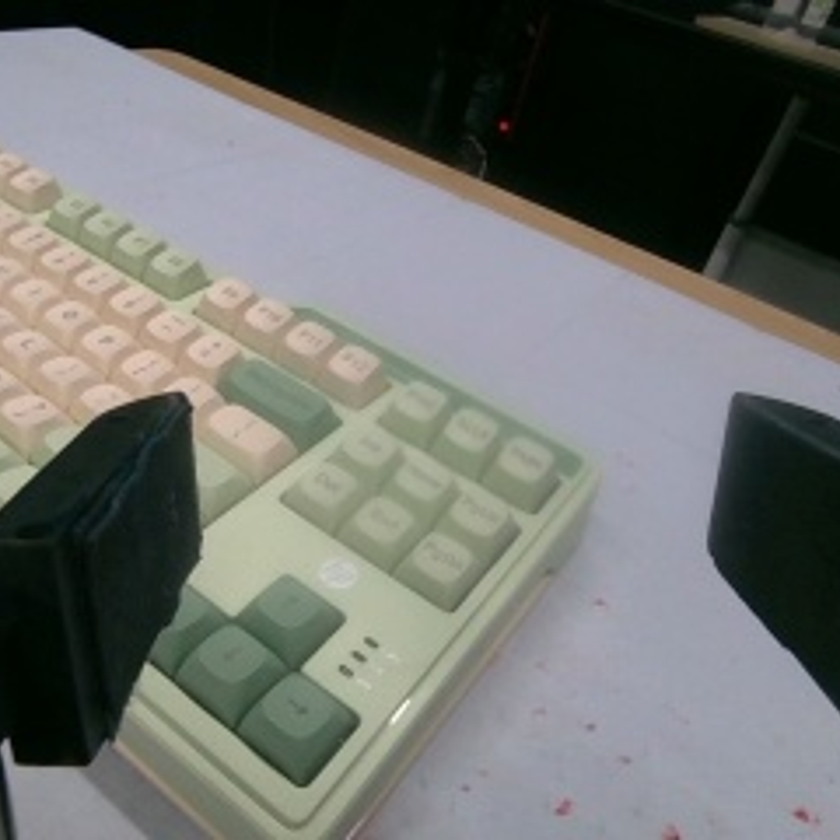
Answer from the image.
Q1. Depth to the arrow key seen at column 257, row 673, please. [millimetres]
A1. The camera is 165 mm from the arrow key seen at column 257, row 673.

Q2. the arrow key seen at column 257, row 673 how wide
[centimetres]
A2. About 1.7 cm.

